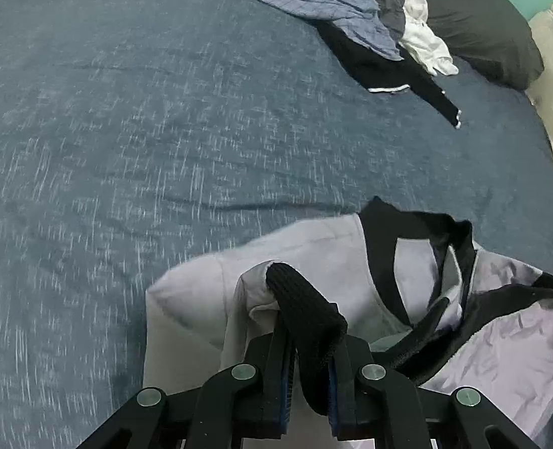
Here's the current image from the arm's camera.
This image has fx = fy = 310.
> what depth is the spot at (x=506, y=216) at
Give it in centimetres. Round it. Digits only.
48
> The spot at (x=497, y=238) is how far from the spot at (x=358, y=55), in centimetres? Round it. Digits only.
39
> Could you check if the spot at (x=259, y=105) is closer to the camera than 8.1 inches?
Nope.
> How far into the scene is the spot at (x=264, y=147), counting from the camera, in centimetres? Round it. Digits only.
30
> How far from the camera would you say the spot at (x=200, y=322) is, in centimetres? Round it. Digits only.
19
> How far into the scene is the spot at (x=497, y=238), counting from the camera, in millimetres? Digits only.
433
